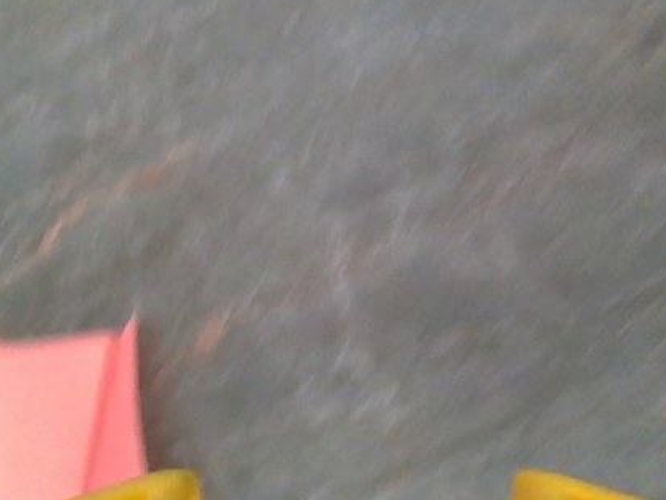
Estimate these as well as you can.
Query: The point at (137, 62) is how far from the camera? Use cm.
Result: 36.8 cm
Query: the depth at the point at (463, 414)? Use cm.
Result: 23.1 cm
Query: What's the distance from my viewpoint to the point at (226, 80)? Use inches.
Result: 13.4 in
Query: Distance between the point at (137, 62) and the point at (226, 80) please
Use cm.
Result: 6.4 cm
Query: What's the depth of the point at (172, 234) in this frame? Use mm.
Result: 307 mm
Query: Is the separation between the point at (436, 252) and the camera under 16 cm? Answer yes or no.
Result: no
